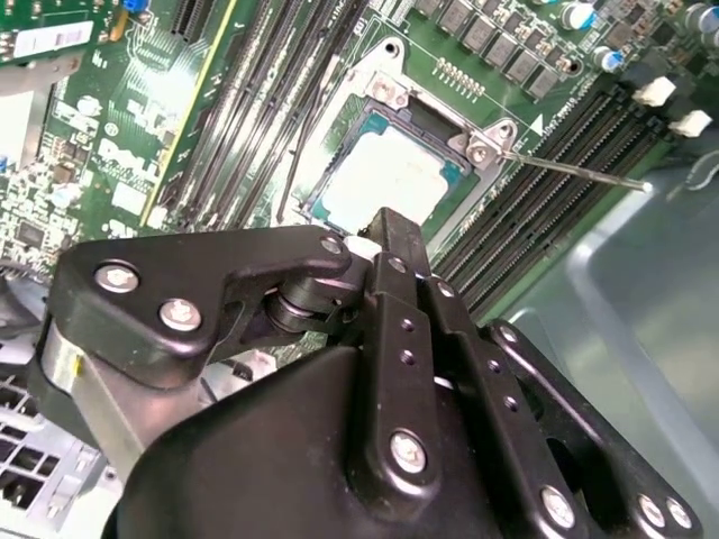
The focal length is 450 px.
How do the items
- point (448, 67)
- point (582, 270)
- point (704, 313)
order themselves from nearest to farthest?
point (704, 313), point (448, 67), point (582, 270)

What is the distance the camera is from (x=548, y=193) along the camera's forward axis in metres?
0.193

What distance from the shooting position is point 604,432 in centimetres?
10.0

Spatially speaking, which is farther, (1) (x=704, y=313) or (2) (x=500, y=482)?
(1) (x=704, y=313)

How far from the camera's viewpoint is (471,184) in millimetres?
195

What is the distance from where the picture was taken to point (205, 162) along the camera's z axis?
0.189 meters

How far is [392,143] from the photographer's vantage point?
0.179 m

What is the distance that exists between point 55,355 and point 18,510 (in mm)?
204

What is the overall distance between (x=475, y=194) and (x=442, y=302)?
90 mm

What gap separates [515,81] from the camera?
6.69 inches

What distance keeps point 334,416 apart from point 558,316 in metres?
0.158

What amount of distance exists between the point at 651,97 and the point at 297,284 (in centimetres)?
14.3

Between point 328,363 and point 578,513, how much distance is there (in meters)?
0.047

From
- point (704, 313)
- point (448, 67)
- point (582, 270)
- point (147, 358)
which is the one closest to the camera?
point (147, 358)

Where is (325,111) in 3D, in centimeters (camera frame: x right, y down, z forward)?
(-1.3, -6.2, 17.9)

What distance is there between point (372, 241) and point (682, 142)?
0.141 meters

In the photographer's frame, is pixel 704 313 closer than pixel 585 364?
Yes

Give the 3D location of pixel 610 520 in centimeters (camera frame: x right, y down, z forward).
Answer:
(4.8, 4.8, 8.3)

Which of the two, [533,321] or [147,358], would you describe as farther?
[533,321]

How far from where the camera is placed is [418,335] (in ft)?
0.310

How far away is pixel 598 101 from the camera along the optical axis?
0.170 m

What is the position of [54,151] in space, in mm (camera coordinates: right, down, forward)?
(-132, -50, 192)

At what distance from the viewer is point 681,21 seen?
0.521 feet
